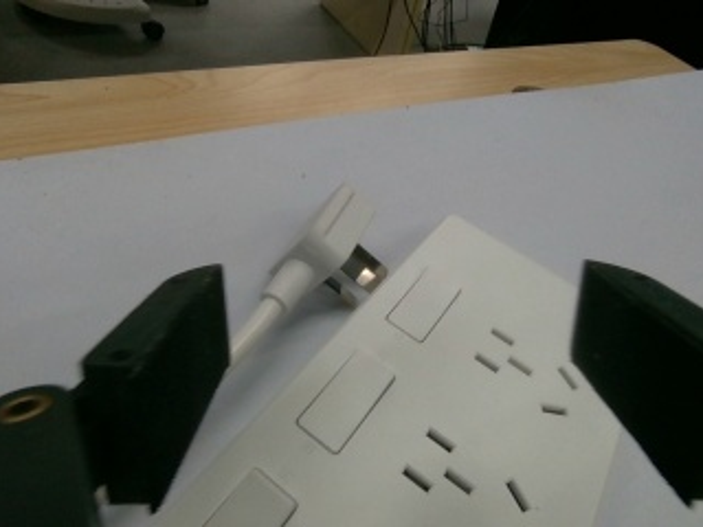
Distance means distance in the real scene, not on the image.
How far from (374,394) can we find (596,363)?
6.1 cm

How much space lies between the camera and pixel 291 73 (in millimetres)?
331

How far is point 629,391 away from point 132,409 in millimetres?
80

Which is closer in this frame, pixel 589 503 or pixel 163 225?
pixel 589 503

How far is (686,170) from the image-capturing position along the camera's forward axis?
300 mm

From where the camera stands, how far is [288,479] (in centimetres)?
11.5

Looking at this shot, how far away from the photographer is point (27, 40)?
55.34 inches

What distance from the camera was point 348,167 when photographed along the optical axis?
23.9 centimetres

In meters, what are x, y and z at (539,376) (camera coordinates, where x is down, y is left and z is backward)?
(0.035, -0.058, -0.148)

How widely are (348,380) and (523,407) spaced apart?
0.05 m

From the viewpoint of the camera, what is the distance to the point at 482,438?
0.13 m

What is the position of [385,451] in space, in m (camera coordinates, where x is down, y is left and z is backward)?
(0.049, -0.009, -0.123)

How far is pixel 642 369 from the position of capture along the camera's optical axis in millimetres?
79

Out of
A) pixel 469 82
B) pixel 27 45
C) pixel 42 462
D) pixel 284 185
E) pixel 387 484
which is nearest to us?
pixel 42 462

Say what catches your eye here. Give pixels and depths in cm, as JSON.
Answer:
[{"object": "white plug", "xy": [332, 247], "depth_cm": 15.7}, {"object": "power strip", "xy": [436, 405], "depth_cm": 13.5}]

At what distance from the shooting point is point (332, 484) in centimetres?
11.6

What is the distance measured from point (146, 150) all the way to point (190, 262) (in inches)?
2.85

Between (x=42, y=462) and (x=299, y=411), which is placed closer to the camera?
(x=42, y=462)
